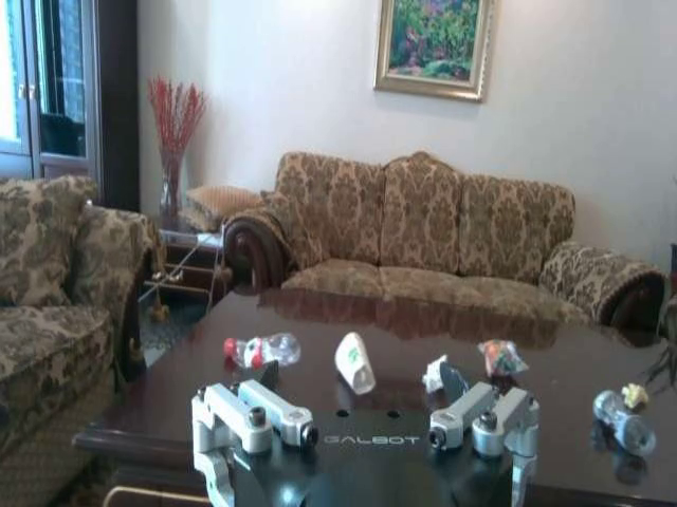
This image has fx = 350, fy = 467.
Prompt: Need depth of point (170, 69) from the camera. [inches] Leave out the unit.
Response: 104.4

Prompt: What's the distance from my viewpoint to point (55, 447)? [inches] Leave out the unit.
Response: 41.1

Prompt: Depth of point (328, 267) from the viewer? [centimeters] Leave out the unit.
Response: 198.0

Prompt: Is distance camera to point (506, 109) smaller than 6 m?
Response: yes

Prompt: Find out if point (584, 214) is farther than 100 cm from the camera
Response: yes

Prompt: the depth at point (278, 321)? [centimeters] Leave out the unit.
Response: 109.2

